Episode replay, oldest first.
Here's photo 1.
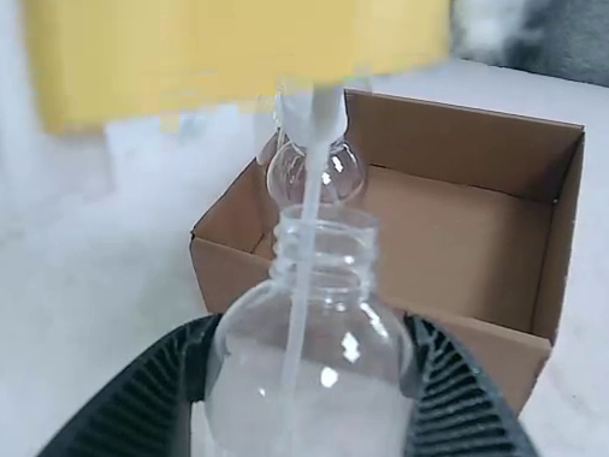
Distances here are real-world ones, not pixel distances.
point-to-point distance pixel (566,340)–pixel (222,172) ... 25 cm
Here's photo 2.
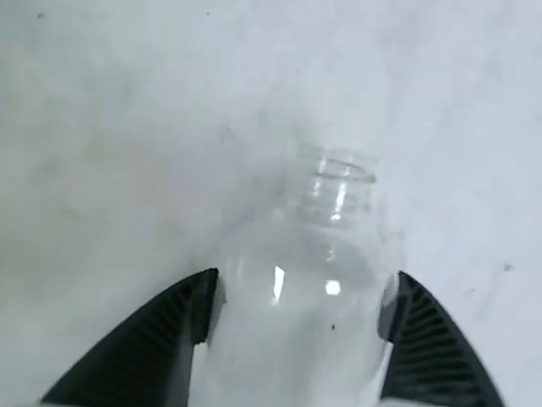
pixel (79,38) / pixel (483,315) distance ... 14 cm
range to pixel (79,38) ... 11 cm
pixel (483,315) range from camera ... 14 cm
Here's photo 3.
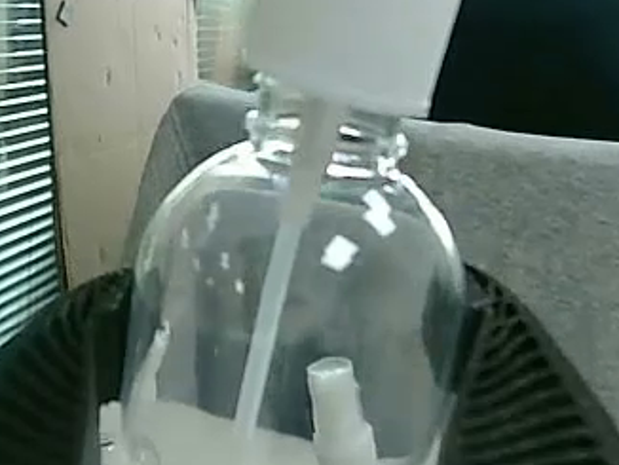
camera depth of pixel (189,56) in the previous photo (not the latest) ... 12 cm
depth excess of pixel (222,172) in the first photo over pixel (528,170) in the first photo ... 8 cm
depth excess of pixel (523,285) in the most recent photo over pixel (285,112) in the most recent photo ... 40 cm
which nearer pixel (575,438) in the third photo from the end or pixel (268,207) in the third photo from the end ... pixel (575,438) in the third photo from the end
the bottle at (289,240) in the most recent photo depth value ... 11 cm
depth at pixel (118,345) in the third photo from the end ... 29 cm
